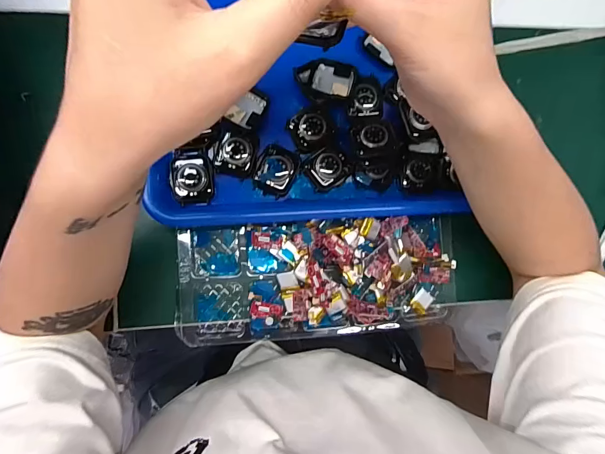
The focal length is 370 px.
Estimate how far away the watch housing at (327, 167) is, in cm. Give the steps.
Edges: (310, 181), (346, 157)
Real span ≈ 4.1 cm
Apparent span = √((346 - 310)² + (181 - 157)²) = 43 px
Depth = focal length · real span / apparent span = 370 · 4.1 / 43 = 35.3 cm
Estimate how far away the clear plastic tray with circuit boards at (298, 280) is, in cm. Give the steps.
Edges: (178, 289), (455, 268)
Real span ≈ 26.3 cm
Apparent span = √((455 - 178)² + (289 - 268)²) = 278 px
Depth = focal length · real span / apparent span = 370 · 26.3 / 278 = 35.0 cm
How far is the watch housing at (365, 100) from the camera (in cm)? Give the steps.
Edges: (348, 106), (383, 106)
Real span ≈ 3.3 cm
Apparent span = 383 - 348 = 35 px
Depth = focal length · real span / apparent span = 370 · 3.3 / 35 = 34.9 cm
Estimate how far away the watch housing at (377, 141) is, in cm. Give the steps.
Edges: (350, 138), (396, 138)
Real span ≈ 4.2 cm
Apparent span = 396 - 350 = 46 px
Depth = focal length · real span / apparent span = 370 · 4.2 / 46 = 33.8 cm
